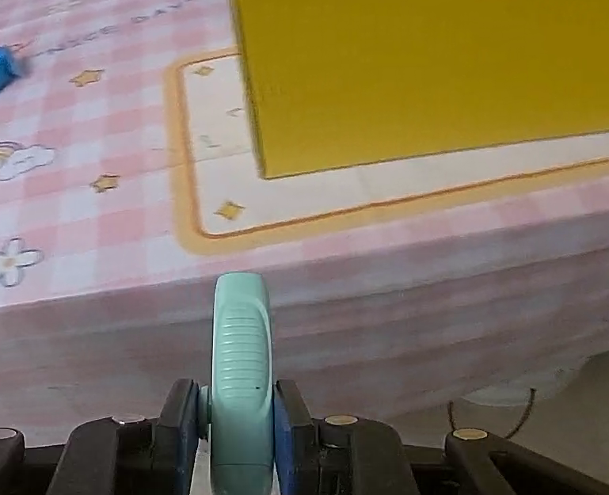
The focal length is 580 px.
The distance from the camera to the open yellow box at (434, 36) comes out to 27.9 cm.
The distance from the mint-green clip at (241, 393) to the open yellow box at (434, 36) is 22.0 cm.
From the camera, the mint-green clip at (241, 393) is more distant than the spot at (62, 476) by 5.5 cm.
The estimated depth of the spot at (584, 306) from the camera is 36.2 cm.
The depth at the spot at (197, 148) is 35.7 cm.
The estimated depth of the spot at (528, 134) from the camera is 33.7 cm.
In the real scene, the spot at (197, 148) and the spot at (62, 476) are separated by 30.2 cm, point to point.
